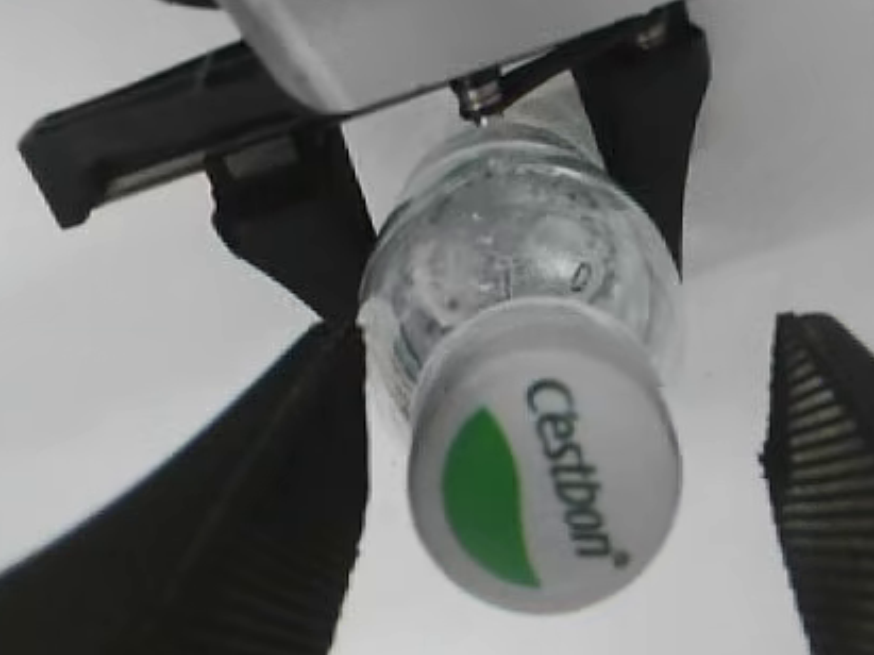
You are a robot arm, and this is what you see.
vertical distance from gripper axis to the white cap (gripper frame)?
Approximately 0.3 centimeters down.
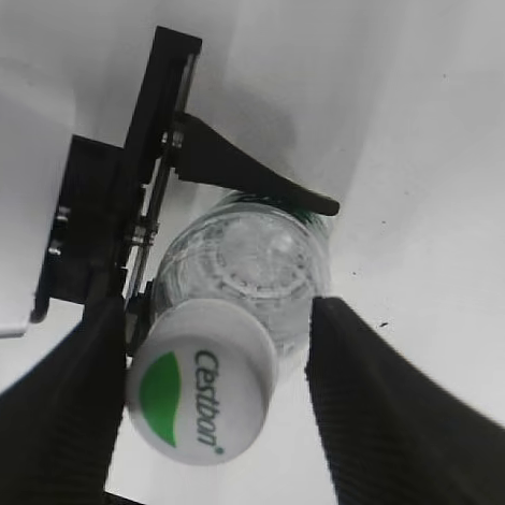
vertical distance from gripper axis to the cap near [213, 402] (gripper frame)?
Approximately 0.1 centimeters down.
